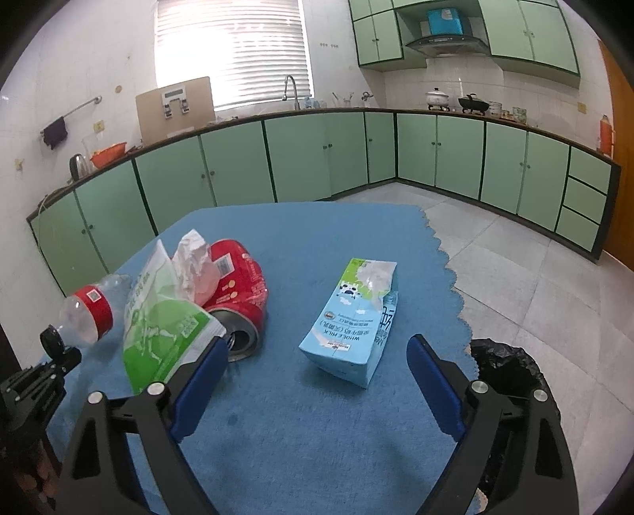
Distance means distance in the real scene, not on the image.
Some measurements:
- what is distance between the spot at pixel [374, 116] and the spot at pixel [239, 409]
Tell me briefly.
- That's roughly 2364 millimeters.
- Is it the spot at pixel [276, 162] or the spot at pixel [239, 409] that's farther from the camera? Tell me briefly.
- It's the spot at pixel [276, 162].
- Measure the spot at pixel [464, 330] to the spot at pixel [133, 327], straight line. Tell me briefly.
- ~294 millimeters
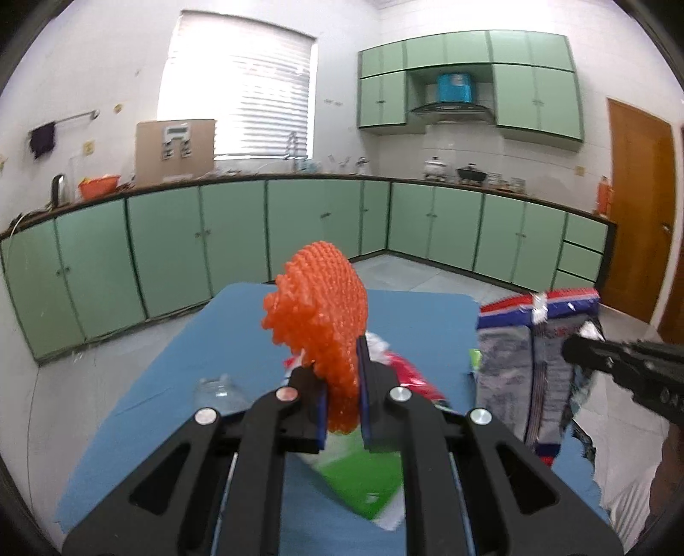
- what is distance between the spot at pixel [328, 141] and the spot at pixel [437, 146]
Tell me briefly.
- That's roughly 1212 millimeters.
- Is it the spot at pixel [342, 394] or the spot at pixel [427, 332] that's farther from the camera? Tell me briefly.
- It's the spot at pixel [427, 332].
- Measure the spot at pixel [427, 332] to the spot at pixel [151, 354], straight line. Tell me briefly.
- ~1293 millimeters
